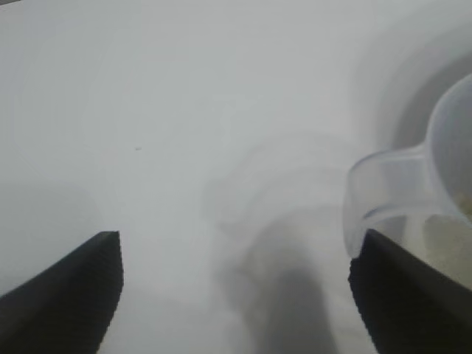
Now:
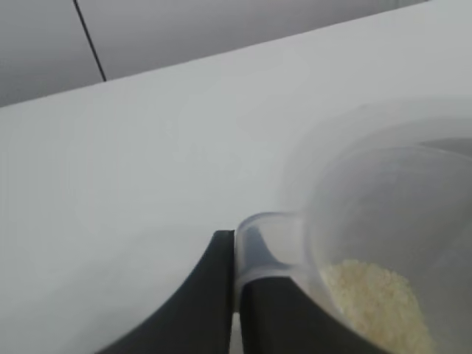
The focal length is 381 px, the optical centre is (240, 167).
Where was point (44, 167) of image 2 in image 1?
[117, 39]
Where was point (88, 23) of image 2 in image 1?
out of view
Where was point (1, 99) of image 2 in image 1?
out of view
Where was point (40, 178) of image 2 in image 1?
[112, 49]
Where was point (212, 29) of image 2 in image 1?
out of view
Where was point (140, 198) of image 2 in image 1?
[205, 73]
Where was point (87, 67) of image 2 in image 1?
out of view
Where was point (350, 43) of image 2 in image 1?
out of view
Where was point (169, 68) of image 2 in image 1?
out of view
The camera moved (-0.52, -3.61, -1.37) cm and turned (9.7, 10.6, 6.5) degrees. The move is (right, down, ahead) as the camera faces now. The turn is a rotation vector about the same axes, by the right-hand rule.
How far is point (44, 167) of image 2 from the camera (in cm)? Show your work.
Match in image 1: (117, 39)
Lens distortion: small
With the camera's turn undone = (117, 39) rotated by (-9.7, -10.6, -6.5) degrees = (29, 119)
Disparity in y = 119 - 167 = -48 px
Pixels from centre = 119 - 167 = -48 px
Depth = (focal length * move down - pixels from centre * move ahead) / disparity = (381 * (-3.61) - (-48) * (-1.37)) / (-48) = (-1375.41 - 65.76) / (-48) = -1441.17 / (-48) = 30.0 cm
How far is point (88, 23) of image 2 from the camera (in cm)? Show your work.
Match in image 1: out of view, so can't triangulate
Depth: about 43.5 cm
